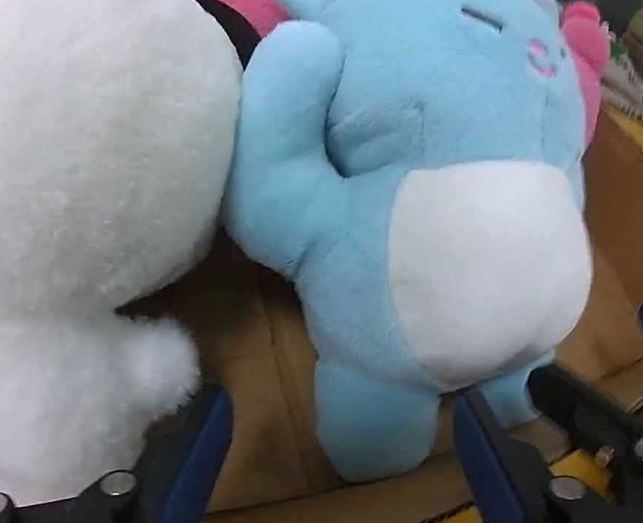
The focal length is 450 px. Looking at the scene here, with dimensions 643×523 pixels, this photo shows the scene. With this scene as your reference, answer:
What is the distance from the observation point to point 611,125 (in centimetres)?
29.7

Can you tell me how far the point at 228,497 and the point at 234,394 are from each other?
4.3 cm

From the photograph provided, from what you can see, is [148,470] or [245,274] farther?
[245,274]

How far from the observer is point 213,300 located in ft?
0.663

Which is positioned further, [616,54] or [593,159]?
[616,54]

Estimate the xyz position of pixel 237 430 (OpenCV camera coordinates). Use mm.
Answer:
(-34, 67, 170)

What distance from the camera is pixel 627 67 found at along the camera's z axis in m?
0.615

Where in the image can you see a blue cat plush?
(433,207)

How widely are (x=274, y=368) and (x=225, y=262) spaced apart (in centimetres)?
5.8

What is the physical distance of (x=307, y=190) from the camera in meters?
0.125

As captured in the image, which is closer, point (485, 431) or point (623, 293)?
point (485, 431)

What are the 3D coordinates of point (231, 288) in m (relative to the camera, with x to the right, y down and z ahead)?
(-0.042, 0.012, 0.209)

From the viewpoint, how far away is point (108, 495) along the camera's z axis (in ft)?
0.241

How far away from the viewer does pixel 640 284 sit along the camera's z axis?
0.934 ft

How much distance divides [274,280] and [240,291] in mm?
18

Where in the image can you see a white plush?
(21,202)

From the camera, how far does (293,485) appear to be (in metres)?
0.163

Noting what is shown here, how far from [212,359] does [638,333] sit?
29.6 centimetres

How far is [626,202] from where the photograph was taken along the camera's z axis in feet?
0.962
